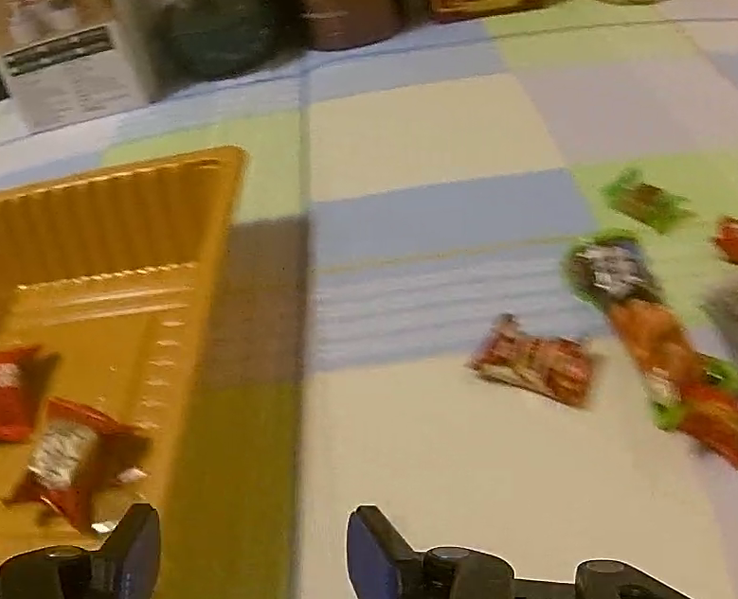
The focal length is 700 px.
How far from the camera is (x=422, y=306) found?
371 mm

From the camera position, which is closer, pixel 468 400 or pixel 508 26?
pixel 468 400

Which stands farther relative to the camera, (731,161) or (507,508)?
(731,161)

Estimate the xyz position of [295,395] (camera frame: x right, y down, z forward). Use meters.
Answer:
(-0.036, 0.047, 0.342)

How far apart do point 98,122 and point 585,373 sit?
1.667ft

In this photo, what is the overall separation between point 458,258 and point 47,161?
399 millimetres

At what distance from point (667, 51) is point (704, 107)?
97 mm

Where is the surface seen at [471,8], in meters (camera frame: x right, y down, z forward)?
(0.103, -0.273, 0.623)

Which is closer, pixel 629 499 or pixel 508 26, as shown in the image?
pixel 629 499

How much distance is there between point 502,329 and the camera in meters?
0.33

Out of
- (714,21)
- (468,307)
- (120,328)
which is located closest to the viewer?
(468,307)

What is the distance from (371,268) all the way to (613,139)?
198 mm

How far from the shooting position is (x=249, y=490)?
0.30 metres

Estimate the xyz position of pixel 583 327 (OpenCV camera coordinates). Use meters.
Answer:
(0.107, 0.013, 0.341)

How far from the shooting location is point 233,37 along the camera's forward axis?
0.61m

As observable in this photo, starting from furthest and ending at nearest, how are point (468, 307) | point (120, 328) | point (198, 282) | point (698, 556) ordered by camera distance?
point (120, 328)
point (468, 307)
point (198, 282)
point (698, 556)

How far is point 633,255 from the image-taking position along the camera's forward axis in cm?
34.6

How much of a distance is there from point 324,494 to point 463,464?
2.42 inches

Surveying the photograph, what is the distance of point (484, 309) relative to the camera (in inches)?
14.20

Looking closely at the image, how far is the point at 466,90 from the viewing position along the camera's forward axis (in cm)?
53.4

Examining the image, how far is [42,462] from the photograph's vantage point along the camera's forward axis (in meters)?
0.29

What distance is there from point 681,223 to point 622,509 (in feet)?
0.63

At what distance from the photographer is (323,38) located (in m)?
0.63
